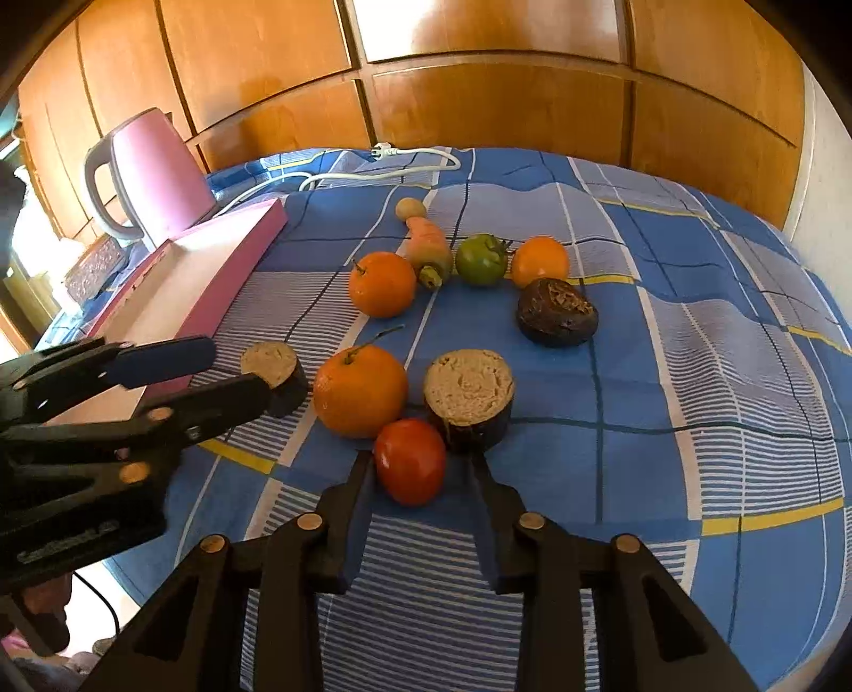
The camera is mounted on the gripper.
(1) What's the z-distance of the blue checked bed cover from the camera?
[A] 148 mm
[B] 213 mm
[C] 103 mm
Solution: [A] 148 mm
(2) Could you tell me how far apart the bigger stump at [472, 397] and the red tomato at [410, 460] really are?
[A] 31 mm
[B] 19 mm
[C] 48 mm
[D] 12 mm
Solution: [A] 31 mm
(3) How wide does the hand have to open to take the red tomato?
[A] 57 mm
[B] 37 mm
[C] 24 mm
Solution: [C] 24 mm
(4) Checking: how far is the red tomato from my camera right now?
[A] 17 mm
[B] 103 mm
[C] 31 mm
[D] 57 mm
Solution: [B] 103 mm
